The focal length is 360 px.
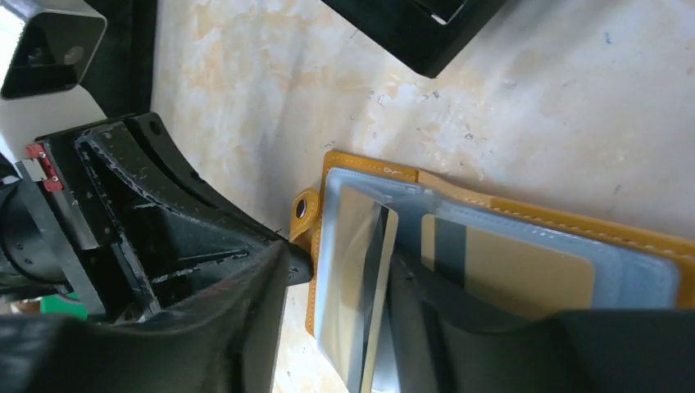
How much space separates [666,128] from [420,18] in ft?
0.231

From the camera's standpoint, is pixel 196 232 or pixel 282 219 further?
pixel 282 219

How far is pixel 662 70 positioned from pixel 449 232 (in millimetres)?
71

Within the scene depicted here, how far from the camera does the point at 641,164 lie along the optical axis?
95 mm

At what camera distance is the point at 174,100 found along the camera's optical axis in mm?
348

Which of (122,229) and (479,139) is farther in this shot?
(122,229)

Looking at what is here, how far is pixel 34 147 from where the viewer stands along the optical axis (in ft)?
0.457

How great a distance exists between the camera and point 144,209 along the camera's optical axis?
0.171 metres

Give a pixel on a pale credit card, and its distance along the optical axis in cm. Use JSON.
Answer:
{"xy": [373, 270], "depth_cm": 13.9}

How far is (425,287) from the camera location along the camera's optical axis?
0.095 m

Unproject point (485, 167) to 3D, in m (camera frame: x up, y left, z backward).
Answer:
(0.011, -0.049, -0.126)

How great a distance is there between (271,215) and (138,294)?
8.6 centimetres

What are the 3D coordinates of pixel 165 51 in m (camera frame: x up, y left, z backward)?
(0.150, 0.186, -0.357)

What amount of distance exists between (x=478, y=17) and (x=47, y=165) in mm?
168

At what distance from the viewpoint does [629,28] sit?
95mm

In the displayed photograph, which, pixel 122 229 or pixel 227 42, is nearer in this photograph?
pixel 122 229

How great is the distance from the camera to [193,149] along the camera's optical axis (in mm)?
320

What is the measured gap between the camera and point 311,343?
0.207m
